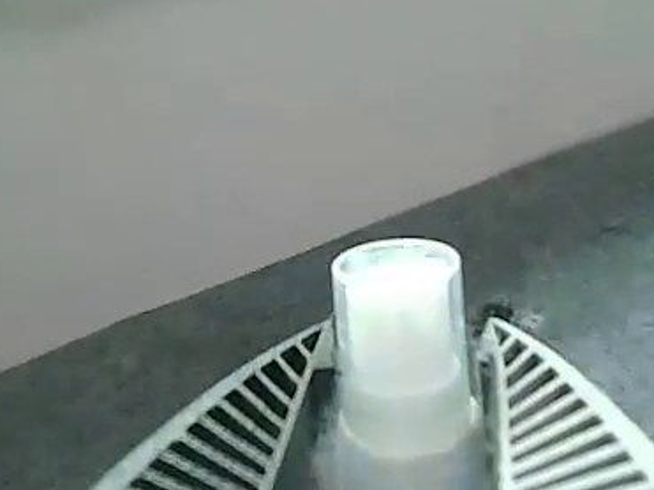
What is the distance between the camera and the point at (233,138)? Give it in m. ~0.484 meters
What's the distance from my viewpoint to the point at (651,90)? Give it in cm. ~64.8 centimeters
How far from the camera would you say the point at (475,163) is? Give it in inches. ~23.4 inches
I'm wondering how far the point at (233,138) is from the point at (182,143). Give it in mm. ~32 millimeters
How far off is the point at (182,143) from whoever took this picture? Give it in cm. ~46.9 centimeters
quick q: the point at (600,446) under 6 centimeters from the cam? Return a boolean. false
